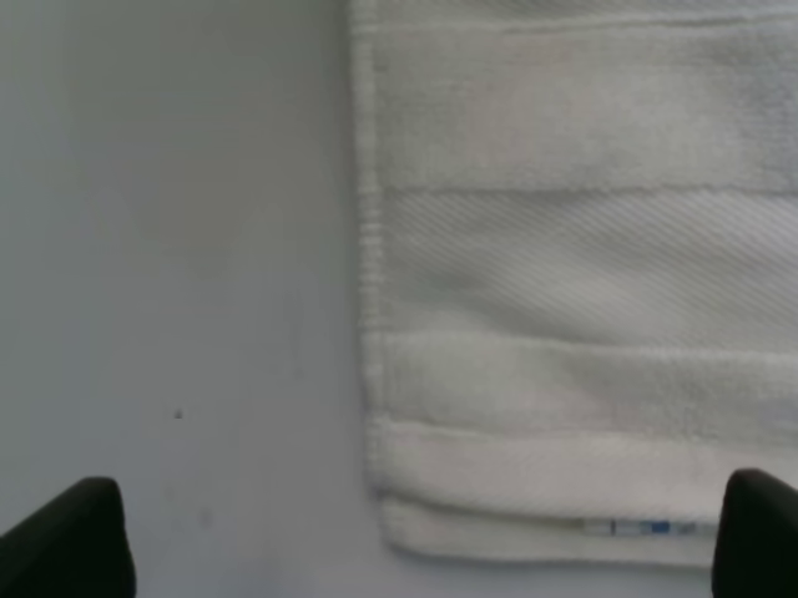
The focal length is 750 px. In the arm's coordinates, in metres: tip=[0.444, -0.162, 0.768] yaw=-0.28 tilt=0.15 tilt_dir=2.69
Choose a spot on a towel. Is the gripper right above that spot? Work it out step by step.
Towel: at (574, 313)
Where the gripper would land: (446, 387)
Gap right in the picture ≈ 0.024 m
Gap up in the picture ≈ 0.016 m
Picture right, in the arm's axes = (cos(yaw), sin(yaw)) = (cos(-0.28), sin(-0.28)) = (0.961, -0.276)
Picture up, in the arm's axes = (-sin(yaw), cos(yaw)) = (0.276, 0.961)
Move = gap right × picture right + gap up × picture up = 0.024 × (0.961, -0.276) + 0.016 × (0.276, 0.961) = (0.027, 0.009) m
New position = tip + move = (0.444, -0.162) + (0.027, 0.009) = (0.471, -0.153) m
Length of the move = √(0.027² + 0.009²) = 0.028 m
Lined up (within 0.02 m)? 0.028 ≥ 0.02, so no
